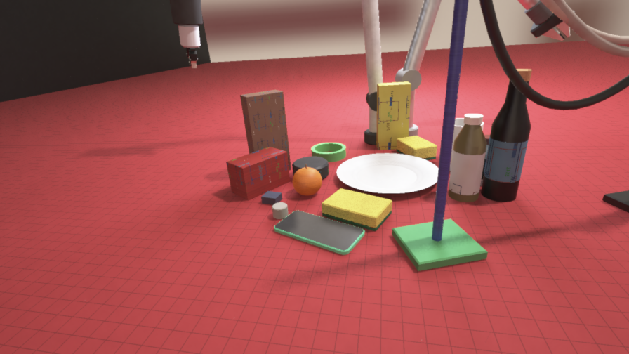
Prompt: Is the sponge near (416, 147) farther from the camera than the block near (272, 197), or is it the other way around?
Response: The sponge

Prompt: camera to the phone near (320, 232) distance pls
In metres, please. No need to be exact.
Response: 0.53 metres

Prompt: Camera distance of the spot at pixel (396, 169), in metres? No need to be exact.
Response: 0.76 metres

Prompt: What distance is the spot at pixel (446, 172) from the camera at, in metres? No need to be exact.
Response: 0.43 metres

